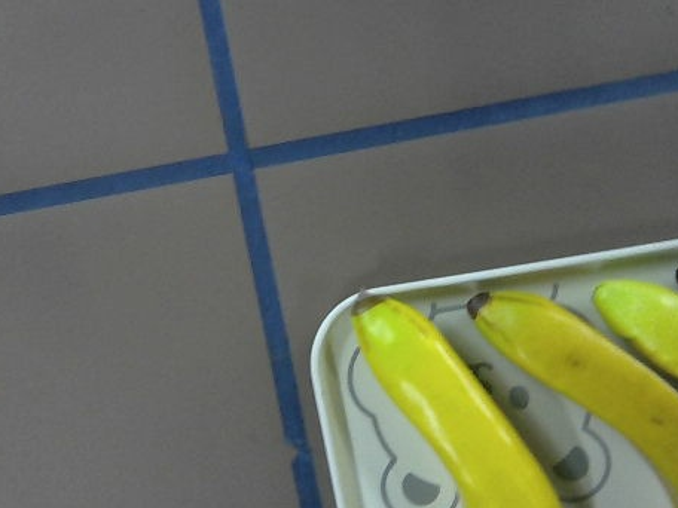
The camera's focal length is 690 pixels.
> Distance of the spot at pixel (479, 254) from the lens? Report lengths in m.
Approx. 0.319 metres
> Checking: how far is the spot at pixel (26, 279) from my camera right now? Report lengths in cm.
Approx. 31.3 centimetres
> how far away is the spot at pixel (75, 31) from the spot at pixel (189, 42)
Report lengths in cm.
Approx. 5.4 centimetres
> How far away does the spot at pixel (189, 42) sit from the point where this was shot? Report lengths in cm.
Approx. 31.4 centimetres
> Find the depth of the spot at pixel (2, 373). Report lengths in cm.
Approx. 31.3 centimetres
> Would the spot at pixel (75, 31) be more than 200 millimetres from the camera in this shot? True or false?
True
